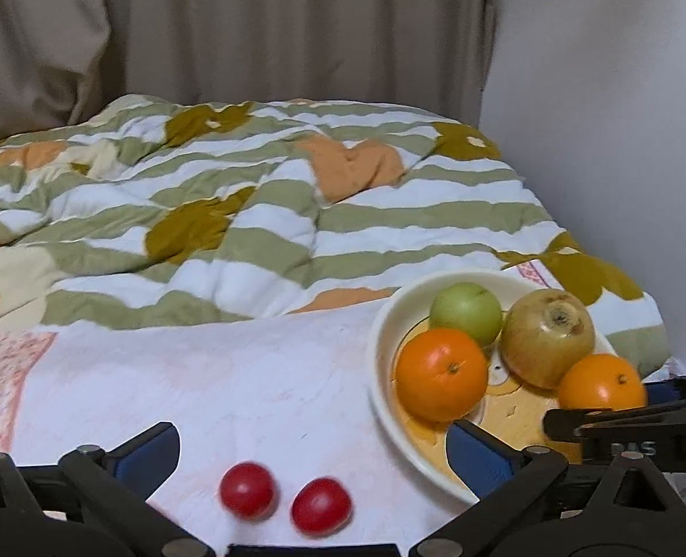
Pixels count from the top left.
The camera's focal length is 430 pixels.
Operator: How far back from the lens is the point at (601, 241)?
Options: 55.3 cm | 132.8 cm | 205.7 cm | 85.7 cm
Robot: 85.7 cm
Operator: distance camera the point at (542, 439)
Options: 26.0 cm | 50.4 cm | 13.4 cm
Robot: 26.0 cm
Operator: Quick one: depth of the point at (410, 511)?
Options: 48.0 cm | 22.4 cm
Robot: 22.4 cm
